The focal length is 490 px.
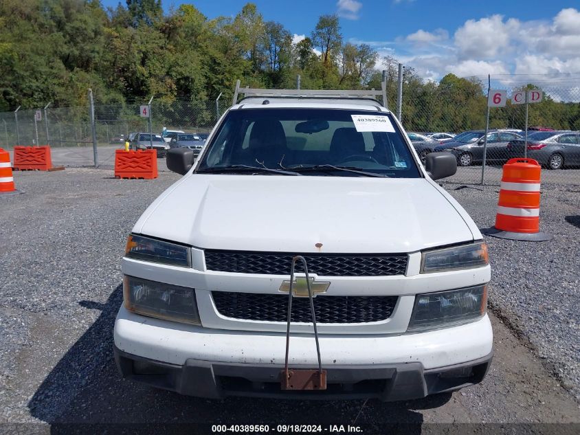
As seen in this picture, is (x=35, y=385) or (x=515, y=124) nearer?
(x=35, y=385)

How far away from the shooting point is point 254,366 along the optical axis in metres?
2.29

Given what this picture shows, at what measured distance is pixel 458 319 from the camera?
8.37ft

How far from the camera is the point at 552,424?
9.51 feet

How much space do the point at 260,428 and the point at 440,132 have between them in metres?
16.7

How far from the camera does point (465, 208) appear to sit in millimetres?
9693

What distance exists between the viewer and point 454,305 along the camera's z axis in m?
2.53

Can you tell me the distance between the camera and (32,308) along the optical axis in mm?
4435

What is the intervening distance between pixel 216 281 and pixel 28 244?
17.9ft

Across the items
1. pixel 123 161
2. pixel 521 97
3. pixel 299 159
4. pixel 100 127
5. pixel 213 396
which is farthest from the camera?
pixel 100 127

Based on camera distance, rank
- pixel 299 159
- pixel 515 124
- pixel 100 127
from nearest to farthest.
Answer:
1. pixel 299 159
2. pixel 515 124
3. pixel 100 127

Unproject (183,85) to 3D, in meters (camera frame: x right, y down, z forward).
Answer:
(-11.54, -14.34, 53.10)

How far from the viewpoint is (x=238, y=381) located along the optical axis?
7.96ft

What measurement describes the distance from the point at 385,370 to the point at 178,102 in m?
21.0

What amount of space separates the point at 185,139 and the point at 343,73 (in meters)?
49.7

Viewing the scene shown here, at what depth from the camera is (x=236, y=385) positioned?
2.41 m

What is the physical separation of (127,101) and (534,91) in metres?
49.0

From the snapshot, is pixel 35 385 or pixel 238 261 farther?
pixel 35 385

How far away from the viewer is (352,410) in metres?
3.02

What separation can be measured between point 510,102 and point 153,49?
166ft

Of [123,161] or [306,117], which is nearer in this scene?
[306,117]

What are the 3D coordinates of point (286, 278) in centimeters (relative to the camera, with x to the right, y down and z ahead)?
(-2, 30, 236)

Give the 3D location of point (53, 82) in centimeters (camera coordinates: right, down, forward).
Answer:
(-2278, -1303, 4702)
